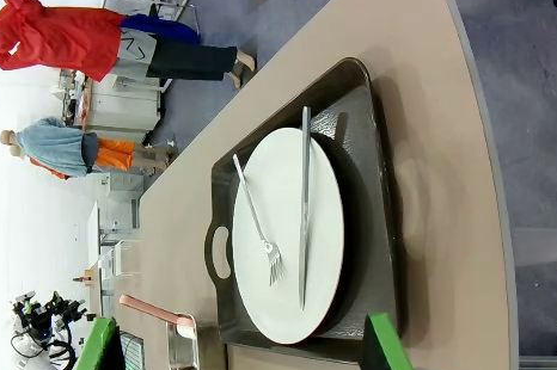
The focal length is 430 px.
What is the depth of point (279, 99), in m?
0.582
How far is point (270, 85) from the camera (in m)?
0.602
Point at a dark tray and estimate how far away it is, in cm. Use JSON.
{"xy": [347, 123], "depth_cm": 44.0}
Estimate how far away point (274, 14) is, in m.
2.298
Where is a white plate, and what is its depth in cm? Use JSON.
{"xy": [275, 165], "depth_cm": 54.3}
